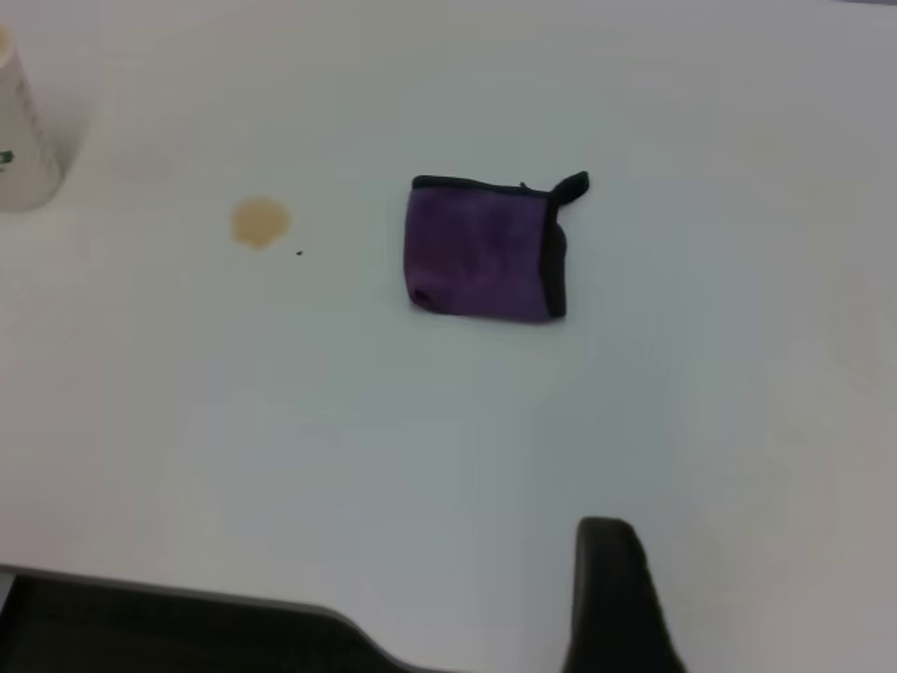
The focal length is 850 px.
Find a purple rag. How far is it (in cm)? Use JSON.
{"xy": [485, 251], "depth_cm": 57.3}
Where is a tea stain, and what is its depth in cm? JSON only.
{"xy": [261, 222], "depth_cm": 61.6}
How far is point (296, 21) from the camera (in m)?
0.73
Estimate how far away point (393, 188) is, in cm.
63.0
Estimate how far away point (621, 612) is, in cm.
9.7
